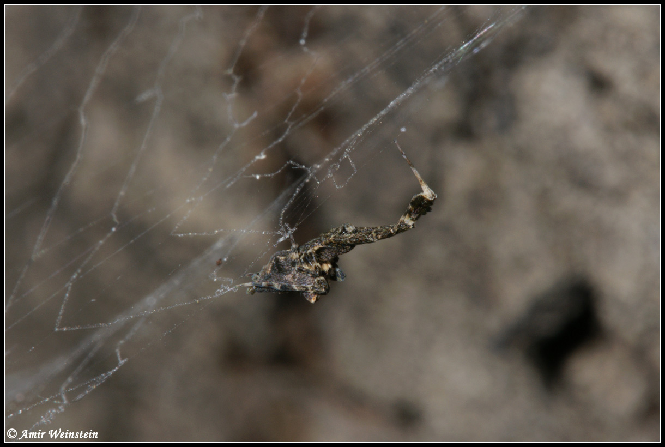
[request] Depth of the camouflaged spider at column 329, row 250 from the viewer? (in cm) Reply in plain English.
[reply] The distance from the camera to the camouflaged spider at column 329, row 250 is 2.1 centimeters.
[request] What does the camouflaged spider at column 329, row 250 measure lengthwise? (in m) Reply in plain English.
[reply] Taking its longest dimension, the camouflaged spider at column 329, row 250 measures about 0.011 meters.
